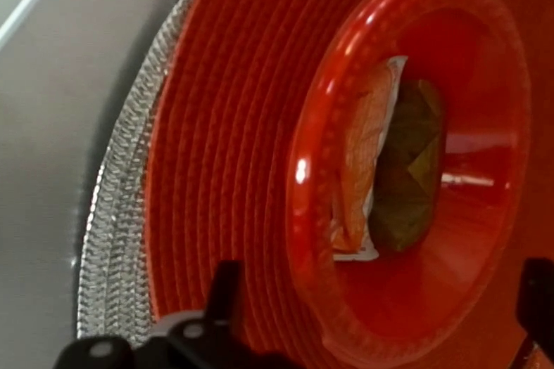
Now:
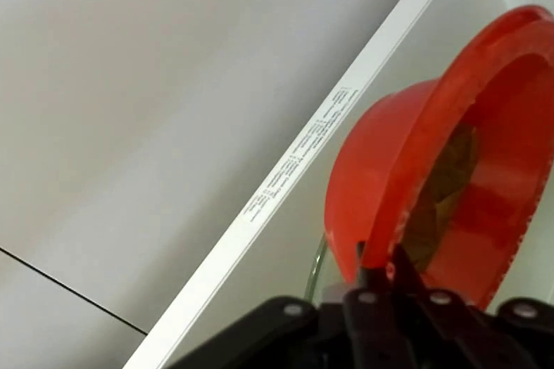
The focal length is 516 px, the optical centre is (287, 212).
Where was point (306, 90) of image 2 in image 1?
out of view
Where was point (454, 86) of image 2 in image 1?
moved
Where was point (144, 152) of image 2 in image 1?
out of view
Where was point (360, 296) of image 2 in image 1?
on the gripper
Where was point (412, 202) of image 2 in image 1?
moved
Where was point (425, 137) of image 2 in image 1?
moved
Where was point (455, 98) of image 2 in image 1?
moved
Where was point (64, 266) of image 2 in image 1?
out of view
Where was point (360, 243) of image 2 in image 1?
on the gripper
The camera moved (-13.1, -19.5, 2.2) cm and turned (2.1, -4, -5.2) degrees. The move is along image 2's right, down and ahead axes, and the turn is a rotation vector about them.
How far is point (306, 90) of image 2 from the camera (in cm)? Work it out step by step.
In image 1: out of view, so can't triangulate
Depth ≈ 40.1 cm
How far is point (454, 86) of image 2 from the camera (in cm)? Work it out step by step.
In image 1: it moved, so can't triangulate
Depth ≈ 14.4 cm
